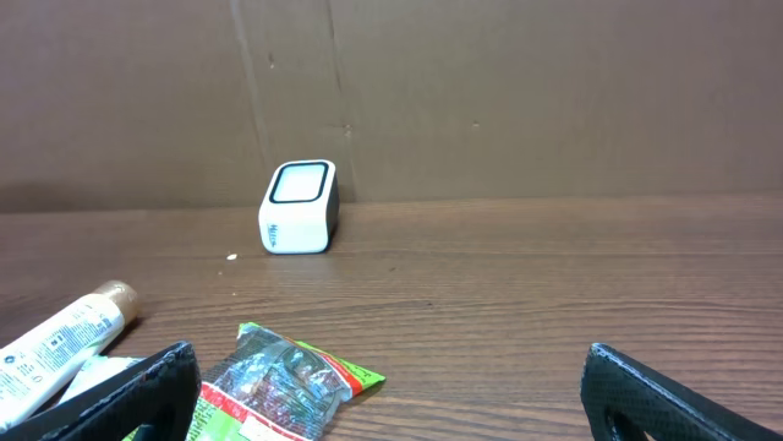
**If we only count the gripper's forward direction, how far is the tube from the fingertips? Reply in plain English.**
The approach depth from the fingertips to the tube is about 17.4 centimeters.

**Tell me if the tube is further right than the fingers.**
no

